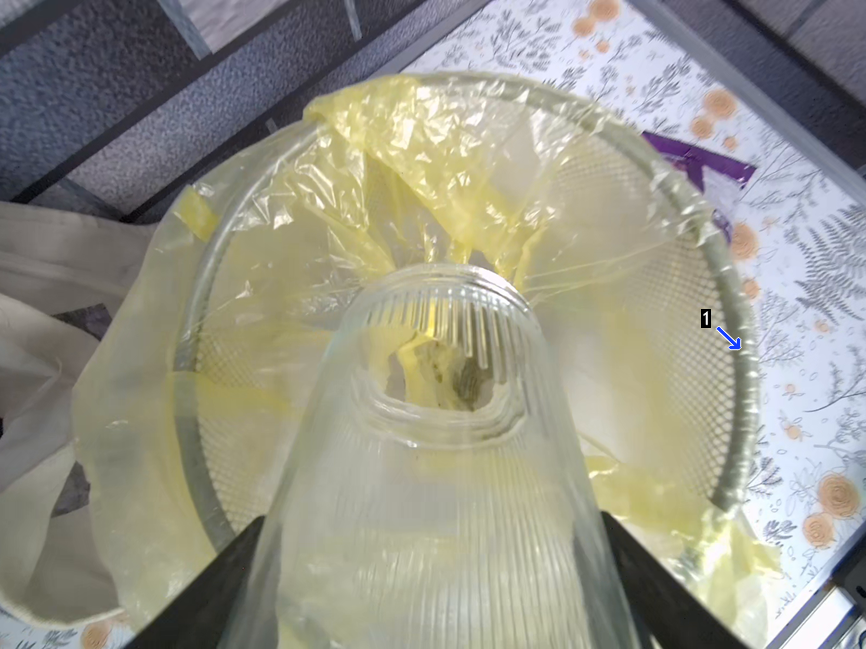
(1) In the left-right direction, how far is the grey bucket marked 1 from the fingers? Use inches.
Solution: 4.8 inches to the right
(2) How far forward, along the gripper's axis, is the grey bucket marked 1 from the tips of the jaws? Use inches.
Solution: 2.4 inches
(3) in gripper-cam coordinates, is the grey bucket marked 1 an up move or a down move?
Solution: Up
